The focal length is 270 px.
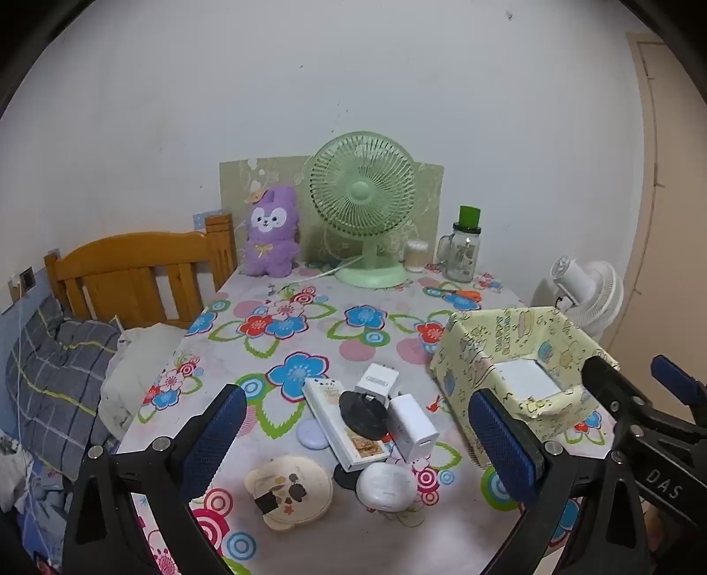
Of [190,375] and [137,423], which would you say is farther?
[190,375]

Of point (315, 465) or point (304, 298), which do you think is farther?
point (304, 298)

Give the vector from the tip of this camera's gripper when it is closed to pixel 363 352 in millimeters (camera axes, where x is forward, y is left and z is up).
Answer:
(265, -11, -28)

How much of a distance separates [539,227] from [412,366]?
0.728 m

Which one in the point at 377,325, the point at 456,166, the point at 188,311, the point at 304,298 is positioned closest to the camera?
the point at 377,325

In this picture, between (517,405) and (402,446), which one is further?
(402,446)

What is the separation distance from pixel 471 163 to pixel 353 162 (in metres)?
0.402

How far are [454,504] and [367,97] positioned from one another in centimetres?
79.0

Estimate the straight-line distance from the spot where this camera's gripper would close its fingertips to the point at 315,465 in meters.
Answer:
0.154

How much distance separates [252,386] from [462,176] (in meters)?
0.711

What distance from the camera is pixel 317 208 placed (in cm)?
50.8

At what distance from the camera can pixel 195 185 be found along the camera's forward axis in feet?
1.943

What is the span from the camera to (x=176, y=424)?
0.248 metres

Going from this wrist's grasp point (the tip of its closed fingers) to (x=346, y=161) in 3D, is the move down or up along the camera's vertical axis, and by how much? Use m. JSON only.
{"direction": "up", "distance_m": 0.302}

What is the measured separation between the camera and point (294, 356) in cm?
38.1

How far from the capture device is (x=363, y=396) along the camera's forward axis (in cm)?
27.2

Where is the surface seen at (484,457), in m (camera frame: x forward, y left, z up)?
(0.226, -0.131, -0.152)

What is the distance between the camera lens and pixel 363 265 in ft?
2.078

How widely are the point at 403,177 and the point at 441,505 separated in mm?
489

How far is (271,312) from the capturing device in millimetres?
487

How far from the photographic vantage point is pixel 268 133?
557 mm

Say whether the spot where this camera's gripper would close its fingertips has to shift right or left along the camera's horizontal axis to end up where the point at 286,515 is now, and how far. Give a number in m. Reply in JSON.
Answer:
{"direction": "left", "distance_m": 0.059}

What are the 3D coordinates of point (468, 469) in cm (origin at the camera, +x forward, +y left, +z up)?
(22.5, -11.4, -16.4)

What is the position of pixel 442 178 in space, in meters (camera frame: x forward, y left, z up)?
(0.648, -0.231, 0.354)

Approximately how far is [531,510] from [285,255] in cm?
63.2

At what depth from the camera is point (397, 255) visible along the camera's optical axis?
29.34 inches

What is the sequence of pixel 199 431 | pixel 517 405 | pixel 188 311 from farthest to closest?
pixel 188 311 → pixel 517 405 → pixel 199 431
